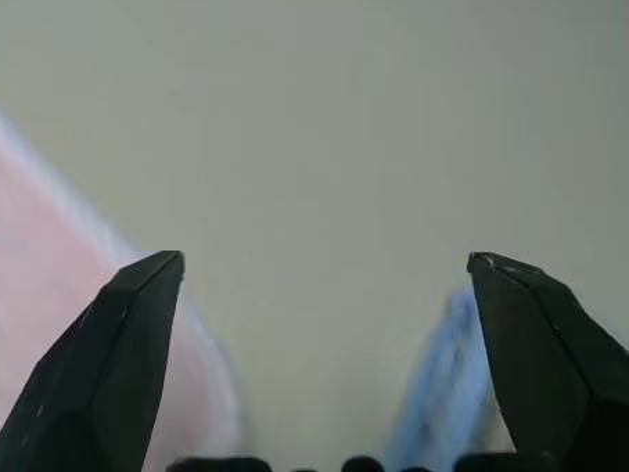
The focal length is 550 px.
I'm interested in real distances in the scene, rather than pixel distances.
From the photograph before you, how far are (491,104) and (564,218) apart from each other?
0.340 feet

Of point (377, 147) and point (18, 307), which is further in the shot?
point (377, 147)

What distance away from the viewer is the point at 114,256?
20.7cm

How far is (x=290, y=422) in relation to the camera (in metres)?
0.21

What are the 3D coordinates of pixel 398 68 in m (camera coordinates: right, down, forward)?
(0.060, -0.120, 0.394)

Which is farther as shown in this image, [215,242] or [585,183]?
[585,183]

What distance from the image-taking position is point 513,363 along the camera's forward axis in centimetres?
10.4

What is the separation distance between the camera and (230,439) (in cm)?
19.2

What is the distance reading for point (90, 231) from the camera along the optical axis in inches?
8.15

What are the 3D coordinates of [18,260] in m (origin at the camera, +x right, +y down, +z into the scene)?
(-0.106, 0.009, 0.187)

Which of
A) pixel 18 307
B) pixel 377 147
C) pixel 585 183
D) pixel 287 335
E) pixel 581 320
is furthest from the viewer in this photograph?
pixel 585 183

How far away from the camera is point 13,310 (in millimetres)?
177

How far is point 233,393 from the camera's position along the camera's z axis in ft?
0.66

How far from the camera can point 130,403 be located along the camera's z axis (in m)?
0.09

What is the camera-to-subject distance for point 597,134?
47.6 cm

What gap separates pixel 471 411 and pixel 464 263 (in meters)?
0.12

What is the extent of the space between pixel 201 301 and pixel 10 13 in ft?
0.55

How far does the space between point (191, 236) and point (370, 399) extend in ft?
0.33

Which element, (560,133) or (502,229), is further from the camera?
(560,133)

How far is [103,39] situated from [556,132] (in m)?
0.35

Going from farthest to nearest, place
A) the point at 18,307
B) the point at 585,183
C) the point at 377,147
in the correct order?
the point at 585,183, the point at 377,147, the point at 18,307

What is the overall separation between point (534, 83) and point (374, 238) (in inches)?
10.77

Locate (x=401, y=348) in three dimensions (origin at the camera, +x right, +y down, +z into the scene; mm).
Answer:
(39, 52, 255)
